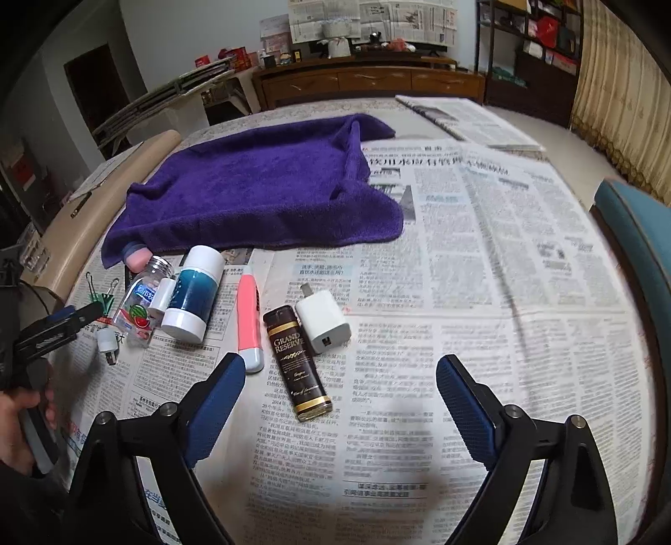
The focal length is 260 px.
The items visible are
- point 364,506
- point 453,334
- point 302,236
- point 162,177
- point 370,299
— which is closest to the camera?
point 364,506

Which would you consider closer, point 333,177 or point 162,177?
point 333,177

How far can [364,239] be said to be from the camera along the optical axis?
215mm

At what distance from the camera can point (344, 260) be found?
21.0 centimetres

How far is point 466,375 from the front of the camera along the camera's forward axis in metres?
0.09

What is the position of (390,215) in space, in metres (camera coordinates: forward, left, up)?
(0.216, -0.044, 0.062)

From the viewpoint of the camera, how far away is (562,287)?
0.17m

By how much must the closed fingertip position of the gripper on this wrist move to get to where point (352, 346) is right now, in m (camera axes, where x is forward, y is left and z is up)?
(0.040, -0.007, -0.003)

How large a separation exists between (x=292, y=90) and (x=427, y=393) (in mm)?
2227

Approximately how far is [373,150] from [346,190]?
16.2 cm

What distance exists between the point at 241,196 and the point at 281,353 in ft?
0.67

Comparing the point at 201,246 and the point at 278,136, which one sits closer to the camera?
the point at 201,246

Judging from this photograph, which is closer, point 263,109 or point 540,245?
point 540,245

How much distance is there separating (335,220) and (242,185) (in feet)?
0.54

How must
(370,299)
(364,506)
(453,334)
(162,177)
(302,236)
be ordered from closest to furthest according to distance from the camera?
(364,506) → (453,334) → (370,299) → (302,236) → (162,177)

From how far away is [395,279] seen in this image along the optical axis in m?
0.19

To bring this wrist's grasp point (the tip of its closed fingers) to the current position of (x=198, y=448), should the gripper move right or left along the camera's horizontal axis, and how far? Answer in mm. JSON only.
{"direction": "left", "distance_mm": 45}

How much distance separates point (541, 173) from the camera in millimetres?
265

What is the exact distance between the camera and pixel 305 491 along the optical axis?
118 millimetres

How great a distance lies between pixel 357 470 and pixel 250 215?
20.6cm

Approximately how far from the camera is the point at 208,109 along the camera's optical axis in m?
1.64

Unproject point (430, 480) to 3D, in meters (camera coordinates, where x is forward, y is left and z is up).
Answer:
(0.114, -0.053, -0.115)

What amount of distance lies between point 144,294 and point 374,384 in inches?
8.17

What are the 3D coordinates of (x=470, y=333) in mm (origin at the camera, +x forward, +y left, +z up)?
(162, -91, -33)

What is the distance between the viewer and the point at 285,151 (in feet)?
1.07

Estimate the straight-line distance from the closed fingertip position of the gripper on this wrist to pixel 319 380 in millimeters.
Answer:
33

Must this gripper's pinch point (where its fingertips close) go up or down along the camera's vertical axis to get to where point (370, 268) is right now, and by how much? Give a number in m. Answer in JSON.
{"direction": "up", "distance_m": 0.051}
